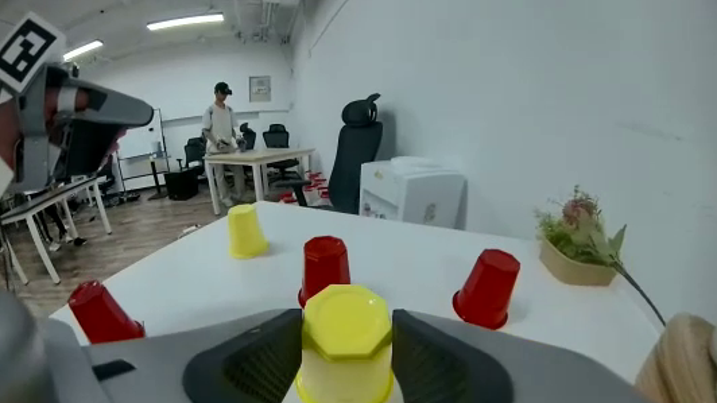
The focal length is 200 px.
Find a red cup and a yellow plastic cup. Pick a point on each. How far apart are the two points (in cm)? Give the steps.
Red cup: at (325, 255), depth ~ 21.2 cm
Yellow plastic cup: at (345, 372), depth ~ 8.6 cm
Difference across the image ~ 4.0 cm
Depth difference = 21.2 - 8.6 = 12.6 cm
Distance = sqrt(difference across the image**2 + depth difference**2) = sqrt(4.0**2 + 12.6**2) = 13.2 cm
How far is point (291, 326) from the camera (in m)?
0.085
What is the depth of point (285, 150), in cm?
240.8
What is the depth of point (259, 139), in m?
4.224
